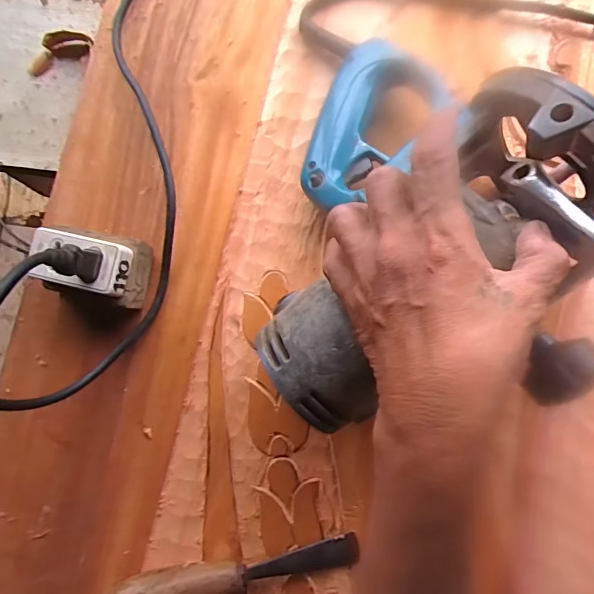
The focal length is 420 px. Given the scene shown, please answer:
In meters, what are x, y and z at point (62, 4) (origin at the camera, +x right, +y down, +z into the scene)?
(-0.254, -0.317, 0.455)

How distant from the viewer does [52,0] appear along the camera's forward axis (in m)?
0.457

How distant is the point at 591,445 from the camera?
33.5cm

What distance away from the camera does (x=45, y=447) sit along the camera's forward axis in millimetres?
391

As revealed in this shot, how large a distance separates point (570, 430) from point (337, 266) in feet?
0.815

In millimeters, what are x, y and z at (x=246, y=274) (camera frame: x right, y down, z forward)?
(-46, -21, 382)

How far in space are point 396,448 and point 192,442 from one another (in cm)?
22.8

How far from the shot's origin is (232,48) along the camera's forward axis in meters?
0.401

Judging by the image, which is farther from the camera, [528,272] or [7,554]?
[7,554]

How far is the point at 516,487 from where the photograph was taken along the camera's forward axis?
0.334m

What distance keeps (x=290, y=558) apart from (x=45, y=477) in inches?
9.30

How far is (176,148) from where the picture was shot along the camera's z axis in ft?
1.296

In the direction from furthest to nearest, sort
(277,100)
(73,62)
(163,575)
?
(73,62)
(277,100)
(163,575)

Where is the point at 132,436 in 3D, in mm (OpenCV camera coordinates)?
(-148, 125, 377)

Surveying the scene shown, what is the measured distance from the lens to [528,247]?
222 millimetres

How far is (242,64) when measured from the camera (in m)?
0.398

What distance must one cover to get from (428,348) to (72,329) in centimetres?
34.5

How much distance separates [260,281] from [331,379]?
14.0cm

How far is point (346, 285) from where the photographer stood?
0.243 m

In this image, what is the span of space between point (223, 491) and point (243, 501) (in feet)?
0.065

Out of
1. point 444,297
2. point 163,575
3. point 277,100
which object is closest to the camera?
point 444,297

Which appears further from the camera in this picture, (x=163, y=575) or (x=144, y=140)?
(x=144, y=140)

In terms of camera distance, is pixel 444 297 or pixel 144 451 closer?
pixel 444 297
